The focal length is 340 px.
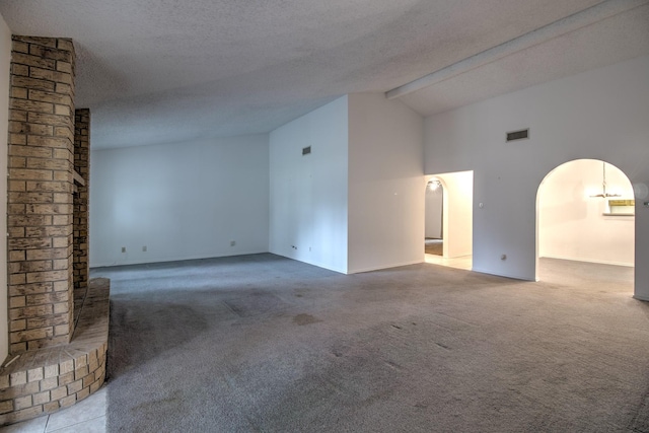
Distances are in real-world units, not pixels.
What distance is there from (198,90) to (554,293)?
5.75m

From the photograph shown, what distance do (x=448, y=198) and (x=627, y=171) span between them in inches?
142

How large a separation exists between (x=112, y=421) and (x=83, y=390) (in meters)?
0.42

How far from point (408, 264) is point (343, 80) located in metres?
4.03

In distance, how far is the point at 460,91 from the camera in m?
6.25

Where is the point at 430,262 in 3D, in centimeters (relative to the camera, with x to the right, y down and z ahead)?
(238, 102, 771)

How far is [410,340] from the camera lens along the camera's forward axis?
10.7ft

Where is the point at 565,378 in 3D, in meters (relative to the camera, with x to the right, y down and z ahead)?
(1.78, 1.20, 2.54)

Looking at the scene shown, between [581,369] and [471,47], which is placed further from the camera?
[471,47]

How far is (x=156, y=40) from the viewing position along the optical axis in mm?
2891

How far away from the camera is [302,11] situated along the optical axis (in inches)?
114

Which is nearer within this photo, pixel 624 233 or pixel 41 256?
pixel 41 256

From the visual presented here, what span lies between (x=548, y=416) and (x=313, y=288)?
360 centimetres

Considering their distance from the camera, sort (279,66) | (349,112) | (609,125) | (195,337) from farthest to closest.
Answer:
(349,112) → (609,125) → (279,66) → (195,337)

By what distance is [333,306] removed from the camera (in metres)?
4.38

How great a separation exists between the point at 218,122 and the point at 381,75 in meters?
3.27

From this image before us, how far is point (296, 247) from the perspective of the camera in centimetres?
819

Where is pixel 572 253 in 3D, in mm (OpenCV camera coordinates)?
(5809, 855, 8047)

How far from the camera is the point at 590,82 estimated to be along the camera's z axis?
16.8ft

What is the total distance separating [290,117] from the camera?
7578 millimetres

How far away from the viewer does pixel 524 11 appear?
12.4ft

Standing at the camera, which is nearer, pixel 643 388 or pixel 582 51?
pixel 643 388

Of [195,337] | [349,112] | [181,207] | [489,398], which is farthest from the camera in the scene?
[181,207]
